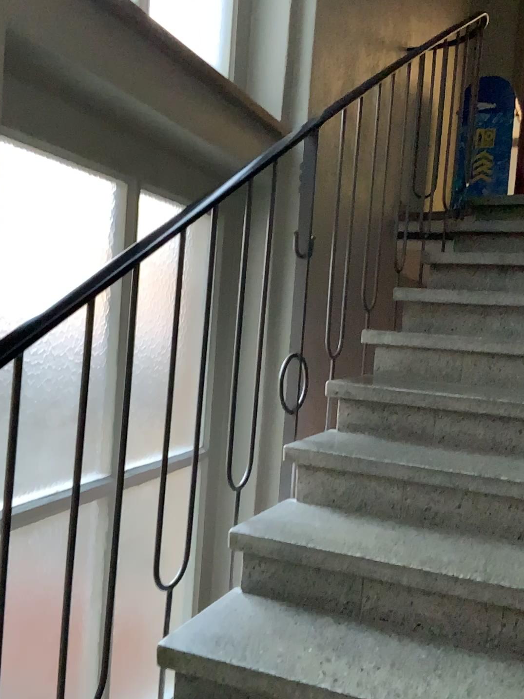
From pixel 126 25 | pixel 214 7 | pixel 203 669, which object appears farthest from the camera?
pixel 214 7

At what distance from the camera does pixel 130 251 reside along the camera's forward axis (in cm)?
144

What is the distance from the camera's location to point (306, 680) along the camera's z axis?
4.89 ft

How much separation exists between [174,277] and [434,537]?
2.98 feet

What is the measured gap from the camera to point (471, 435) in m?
2.24

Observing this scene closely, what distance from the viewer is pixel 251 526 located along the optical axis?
1934 mm

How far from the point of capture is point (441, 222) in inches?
132

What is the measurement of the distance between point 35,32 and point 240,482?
3.75 ft

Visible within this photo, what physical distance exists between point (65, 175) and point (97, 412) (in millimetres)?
588

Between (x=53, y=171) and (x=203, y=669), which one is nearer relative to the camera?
(x=203, y=669)

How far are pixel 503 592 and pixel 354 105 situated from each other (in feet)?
5.29

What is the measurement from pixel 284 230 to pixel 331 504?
1.09 meters

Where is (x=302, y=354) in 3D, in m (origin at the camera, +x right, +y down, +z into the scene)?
(0.13, 0.02, 2.41)

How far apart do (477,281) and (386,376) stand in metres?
0.72

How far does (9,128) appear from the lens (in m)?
1.61

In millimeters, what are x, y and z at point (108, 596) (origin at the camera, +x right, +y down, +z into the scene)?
(-300, 483, 1517)

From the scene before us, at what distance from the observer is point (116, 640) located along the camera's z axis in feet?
7.10

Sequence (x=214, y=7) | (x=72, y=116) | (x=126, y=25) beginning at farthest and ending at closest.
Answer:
1. (x=214, y=7)
2. (x=72, y=116)
3. (x=126, y=25)

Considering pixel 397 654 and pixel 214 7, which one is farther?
pixel 214 7

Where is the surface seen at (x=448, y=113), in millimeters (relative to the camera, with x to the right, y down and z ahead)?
(871, -1100, 3619)

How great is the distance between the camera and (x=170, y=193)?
7.76ft

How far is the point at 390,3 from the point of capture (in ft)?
14.1

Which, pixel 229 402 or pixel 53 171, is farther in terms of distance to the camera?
pixel 229 402
